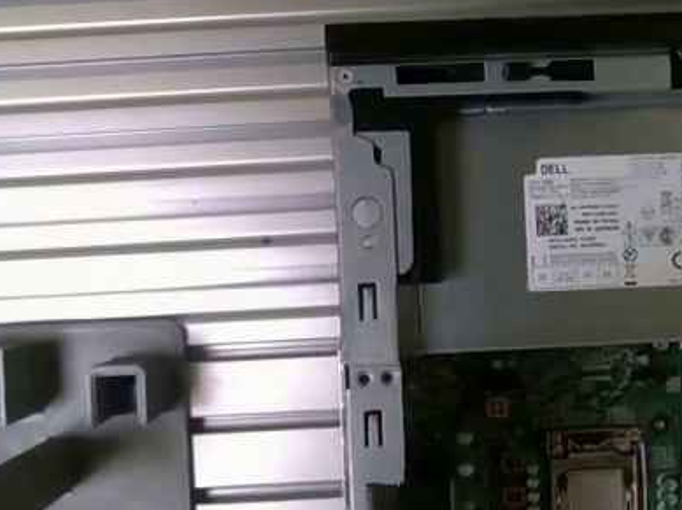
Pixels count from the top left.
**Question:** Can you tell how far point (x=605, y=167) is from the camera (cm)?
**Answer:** 22.3 cm

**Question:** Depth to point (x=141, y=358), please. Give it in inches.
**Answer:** 14.5 in

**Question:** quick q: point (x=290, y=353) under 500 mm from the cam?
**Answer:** yep

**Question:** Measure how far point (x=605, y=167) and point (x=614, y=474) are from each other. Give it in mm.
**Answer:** 203 mm

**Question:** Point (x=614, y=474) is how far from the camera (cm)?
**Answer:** 35.5 cm

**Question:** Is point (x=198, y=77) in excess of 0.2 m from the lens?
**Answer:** yep

